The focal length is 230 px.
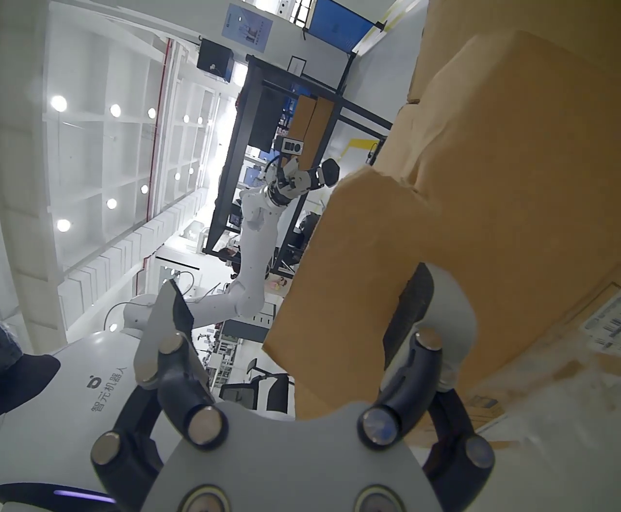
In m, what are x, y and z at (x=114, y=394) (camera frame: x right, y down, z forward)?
(-0.283, 0.214, 0.356)

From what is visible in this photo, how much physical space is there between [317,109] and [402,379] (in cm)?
95.3

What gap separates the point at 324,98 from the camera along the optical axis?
80.4 cm

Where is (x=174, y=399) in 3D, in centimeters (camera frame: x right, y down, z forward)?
(-3.4, 3.9, 6.4)

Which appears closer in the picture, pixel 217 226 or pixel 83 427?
pixel 83 427

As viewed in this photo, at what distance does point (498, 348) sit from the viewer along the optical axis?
4.59 inches

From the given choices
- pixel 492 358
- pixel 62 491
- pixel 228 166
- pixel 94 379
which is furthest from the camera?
pixel 228 166

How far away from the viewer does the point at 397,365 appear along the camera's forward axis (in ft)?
0.233

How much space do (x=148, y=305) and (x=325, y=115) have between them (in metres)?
0.825

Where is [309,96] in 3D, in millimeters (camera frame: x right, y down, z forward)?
(45, -601, 845)

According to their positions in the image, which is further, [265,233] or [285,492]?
[265,233]

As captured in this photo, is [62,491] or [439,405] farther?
[62,491]

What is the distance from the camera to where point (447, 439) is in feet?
0.212

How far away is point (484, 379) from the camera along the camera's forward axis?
12.2 cm

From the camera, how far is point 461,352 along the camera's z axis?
0.072 m

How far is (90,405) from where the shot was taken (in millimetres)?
329

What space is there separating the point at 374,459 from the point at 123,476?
0.200ft

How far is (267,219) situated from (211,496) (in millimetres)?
609

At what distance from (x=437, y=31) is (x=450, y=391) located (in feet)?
0.985

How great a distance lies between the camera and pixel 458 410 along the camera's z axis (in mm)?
69

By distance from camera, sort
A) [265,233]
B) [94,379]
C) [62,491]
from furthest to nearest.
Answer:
[265,233] > [94,379] > [62,491]

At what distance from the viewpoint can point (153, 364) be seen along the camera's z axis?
0.247 ft

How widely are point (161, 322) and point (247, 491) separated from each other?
0.064 metres
